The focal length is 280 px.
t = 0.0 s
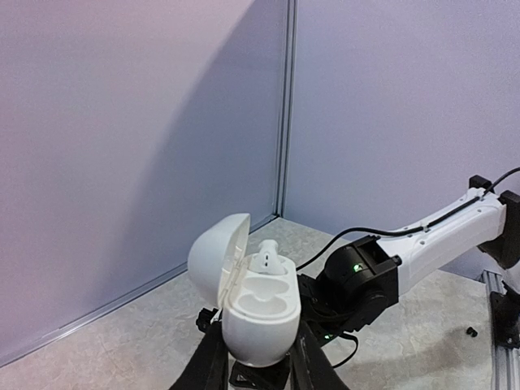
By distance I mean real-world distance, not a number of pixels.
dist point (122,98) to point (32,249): 0.316 m
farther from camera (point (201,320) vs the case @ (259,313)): point (201,320)
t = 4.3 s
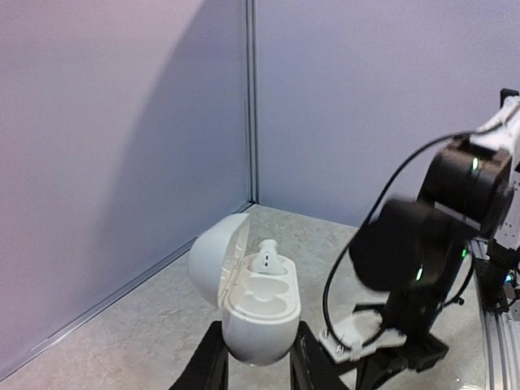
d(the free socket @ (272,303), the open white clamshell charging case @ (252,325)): 0.009 m
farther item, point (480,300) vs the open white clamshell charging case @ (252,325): point (480,300)
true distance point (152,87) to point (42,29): 0.276 m
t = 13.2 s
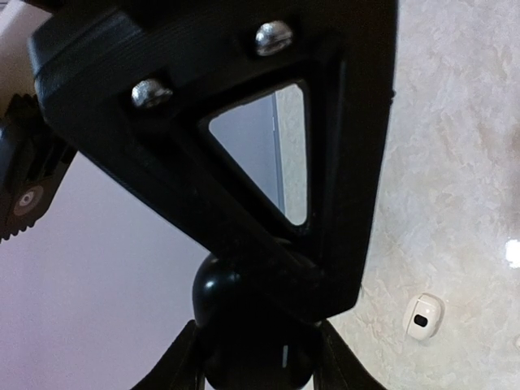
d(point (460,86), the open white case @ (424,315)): 0.280 m
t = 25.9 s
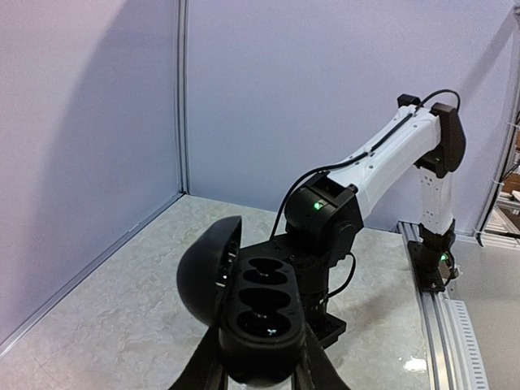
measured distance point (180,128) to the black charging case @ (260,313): 0.876 m
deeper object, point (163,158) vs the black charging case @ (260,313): point (163,158)
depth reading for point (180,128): 0.875 m
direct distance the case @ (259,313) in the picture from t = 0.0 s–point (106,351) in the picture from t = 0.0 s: 0.476 m
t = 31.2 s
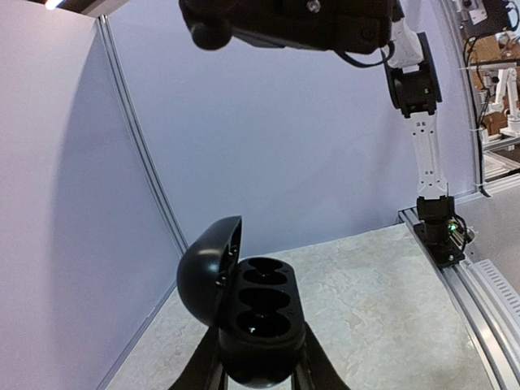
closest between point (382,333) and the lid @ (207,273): the lid @ (207,273)
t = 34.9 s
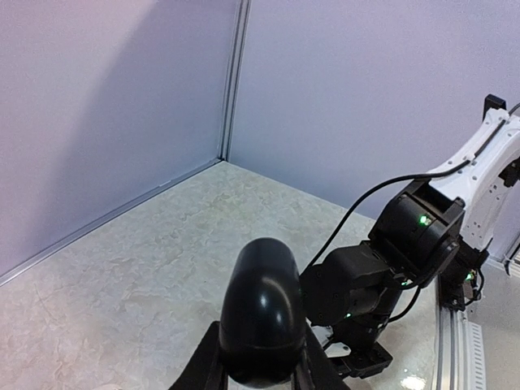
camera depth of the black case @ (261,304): 0.066 m
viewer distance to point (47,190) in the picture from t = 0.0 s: 0.367 m
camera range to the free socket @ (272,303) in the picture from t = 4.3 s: 0.075 m
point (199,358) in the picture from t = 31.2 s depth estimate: 0.068 m
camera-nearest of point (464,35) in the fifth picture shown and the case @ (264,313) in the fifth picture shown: the case @ (264,313) in the fifth picture shown
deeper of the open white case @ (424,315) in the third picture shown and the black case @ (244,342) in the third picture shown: the open white case
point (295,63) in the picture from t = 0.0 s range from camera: 0.827 m
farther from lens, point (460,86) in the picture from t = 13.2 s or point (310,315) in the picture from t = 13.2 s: point (460,86) in the picture from t = 13.2 s
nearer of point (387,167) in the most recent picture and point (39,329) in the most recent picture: point (39,329) in the most recent picture
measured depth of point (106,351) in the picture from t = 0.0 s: 0.381 m
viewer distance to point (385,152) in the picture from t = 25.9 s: 0.305 m
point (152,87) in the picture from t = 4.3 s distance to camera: 0.547 m
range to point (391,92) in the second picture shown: 0.657 m
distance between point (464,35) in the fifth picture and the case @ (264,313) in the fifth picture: 0.899 m
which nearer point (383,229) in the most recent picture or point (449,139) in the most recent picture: point (383,229) in the most recent picture
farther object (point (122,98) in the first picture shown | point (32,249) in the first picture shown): point (122,98) in the first picture shown
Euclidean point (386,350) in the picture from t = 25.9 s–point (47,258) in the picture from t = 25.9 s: 0.677 m
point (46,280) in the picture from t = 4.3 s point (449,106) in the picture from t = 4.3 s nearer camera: point (46,280) in the picture from t = 4.3 s
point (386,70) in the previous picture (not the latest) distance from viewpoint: 0.418 m
